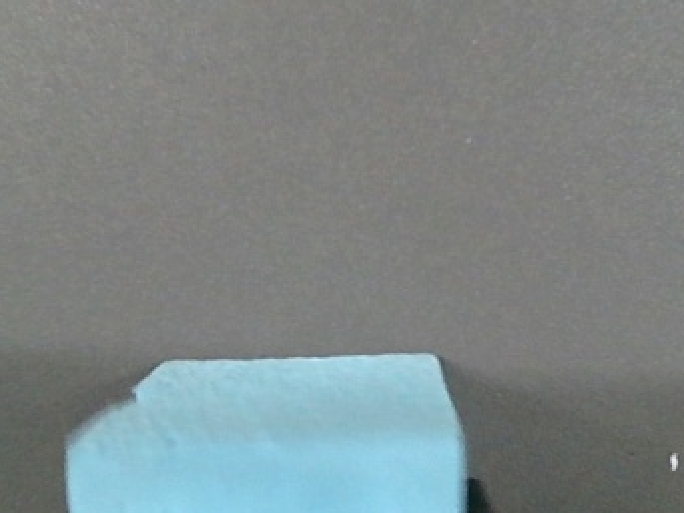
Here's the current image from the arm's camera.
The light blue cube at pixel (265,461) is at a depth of 0.11 m.
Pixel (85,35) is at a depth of 0.17 m.
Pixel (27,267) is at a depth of 0.18 m.
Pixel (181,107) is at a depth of 0.17 m.
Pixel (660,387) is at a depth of 0.17 m.
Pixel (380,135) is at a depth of 0.17 m.
